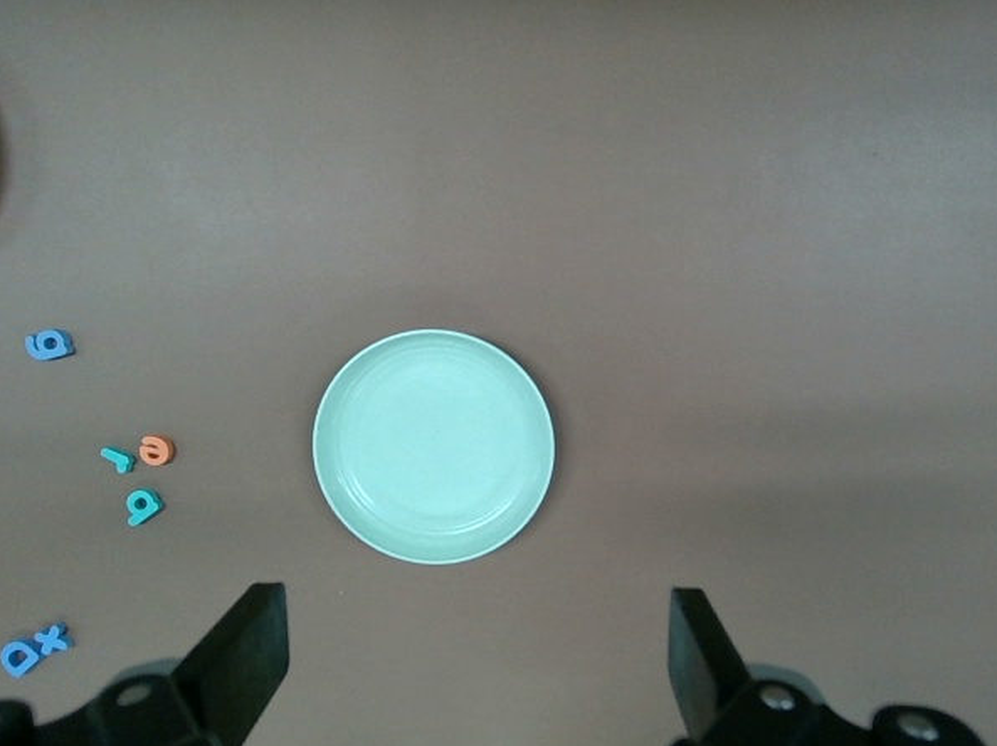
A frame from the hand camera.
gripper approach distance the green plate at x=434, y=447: 38.9 centimeters
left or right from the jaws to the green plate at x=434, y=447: left
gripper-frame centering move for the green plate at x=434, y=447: left 6.4 centimeters, then down 5.6 centimeters
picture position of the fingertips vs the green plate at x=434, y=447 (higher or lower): lower
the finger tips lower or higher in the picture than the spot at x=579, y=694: higher
